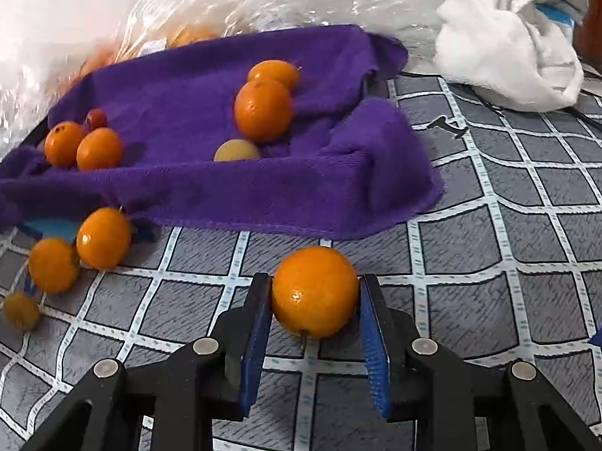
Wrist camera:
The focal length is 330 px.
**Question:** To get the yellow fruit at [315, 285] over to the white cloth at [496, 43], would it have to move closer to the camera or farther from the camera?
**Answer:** Farther

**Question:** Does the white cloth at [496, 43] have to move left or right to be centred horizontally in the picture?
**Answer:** Left

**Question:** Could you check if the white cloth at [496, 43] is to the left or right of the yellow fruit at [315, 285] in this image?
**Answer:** Right

